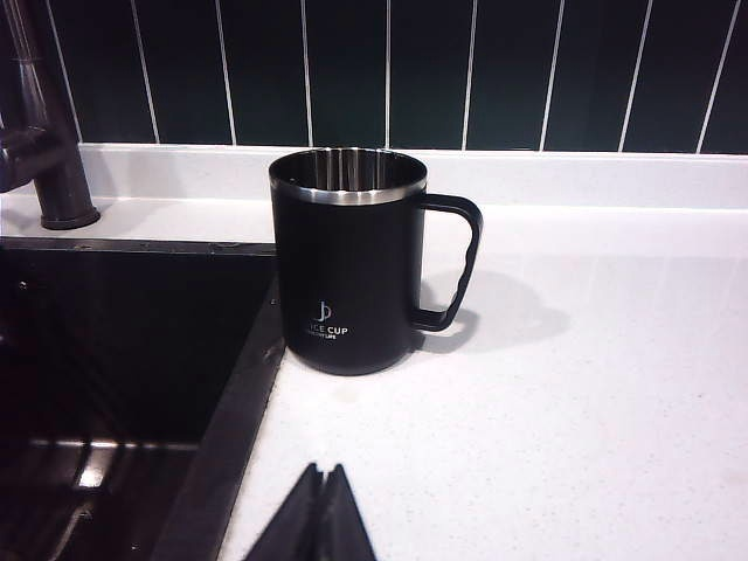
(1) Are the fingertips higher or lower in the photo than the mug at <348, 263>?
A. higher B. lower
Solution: B
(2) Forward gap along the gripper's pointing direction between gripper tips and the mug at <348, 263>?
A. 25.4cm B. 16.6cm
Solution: B
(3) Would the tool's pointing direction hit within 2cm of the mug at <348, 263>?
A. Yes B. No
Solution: B
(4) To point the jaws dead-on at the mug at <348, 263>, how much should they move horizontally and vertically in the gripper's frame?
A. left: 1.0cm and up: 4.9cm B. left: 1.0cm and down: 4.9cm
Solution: B
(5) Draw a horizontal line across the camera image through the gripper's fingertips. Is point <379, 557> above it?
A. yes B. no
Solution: B
